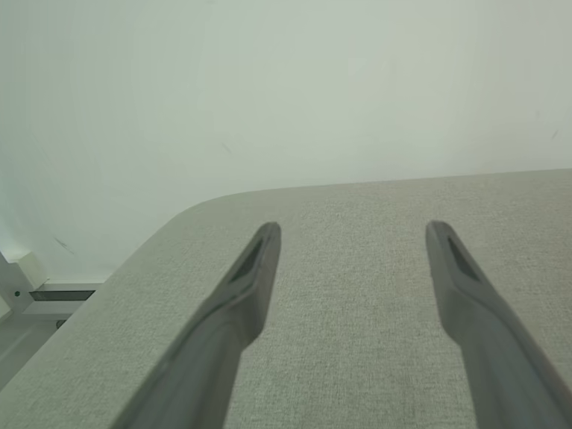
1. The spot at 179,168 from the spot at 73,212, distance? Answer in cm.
30.8 cm
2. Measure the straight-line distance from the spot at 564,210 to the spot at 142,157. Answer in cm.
73.4 cm
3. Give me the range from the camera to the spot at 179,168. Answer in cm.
77.5 cm
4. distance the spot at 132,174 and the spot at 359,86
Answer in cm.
49.7 cm
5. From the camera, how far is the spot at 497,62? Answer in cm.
53.5 cm
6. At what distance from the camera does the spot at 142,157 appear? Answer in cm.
78.4 cm
